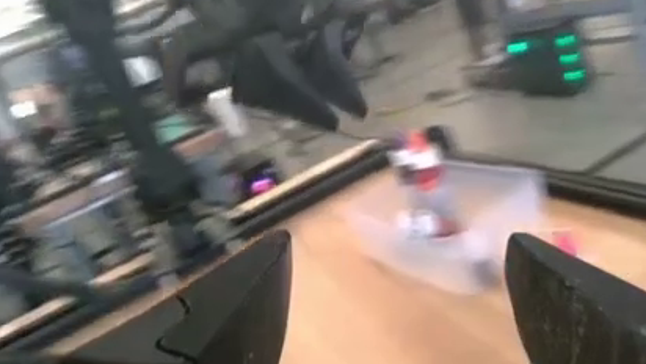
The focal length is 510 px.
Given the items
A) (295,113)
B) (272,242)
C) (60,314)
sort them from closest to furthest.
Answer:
(272,242), (295,113), (60,314)

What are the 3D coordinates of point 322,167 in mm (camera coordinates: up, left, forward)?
(28, 0, 942)

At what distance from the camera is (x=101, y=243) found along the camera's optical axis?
265.2cm

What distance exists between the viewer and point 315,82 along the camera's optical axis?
0.388m

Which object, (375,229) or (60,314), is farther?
(60,314)

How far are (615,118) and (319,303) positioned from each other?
284.9cm

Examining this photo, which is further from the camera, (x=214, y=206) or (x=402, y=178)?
(x=214, y=206)

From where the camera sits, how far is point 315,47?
38.0 cm

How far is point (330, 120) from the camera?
36.8cm

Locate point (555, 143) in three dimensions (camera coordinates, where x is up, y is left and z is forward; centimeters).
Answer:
(21.7, -131.3, 278.7)

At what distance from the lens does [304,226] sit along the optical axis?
0.749 meters

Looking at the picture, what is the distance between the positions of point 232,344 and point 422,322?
1.289 ft

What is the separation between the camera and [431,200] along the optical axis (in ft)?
1.798

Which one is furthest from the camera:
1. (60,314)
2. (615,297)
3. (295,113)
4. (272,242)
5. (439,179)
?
(60,314)

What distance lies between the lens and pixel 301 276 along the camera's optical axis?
0.607 meters

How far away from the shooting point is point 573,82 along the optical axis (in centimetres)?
329.9

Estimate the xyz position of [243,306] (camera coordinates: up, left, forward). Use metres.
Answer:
(-0.018, 0.012, 0.076)

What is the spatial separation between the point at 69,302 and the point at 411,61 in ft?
13.657

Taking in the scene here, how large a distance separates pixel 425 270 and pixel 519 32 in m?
3.376

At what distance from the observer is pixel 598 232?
45.5 cm

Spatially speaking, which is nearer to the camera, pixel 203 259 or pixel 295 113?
pixel 295 113

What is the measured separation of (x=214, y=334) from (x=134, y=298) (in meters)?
0.741

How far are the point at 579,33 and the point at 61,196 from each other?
311.6 centimetres
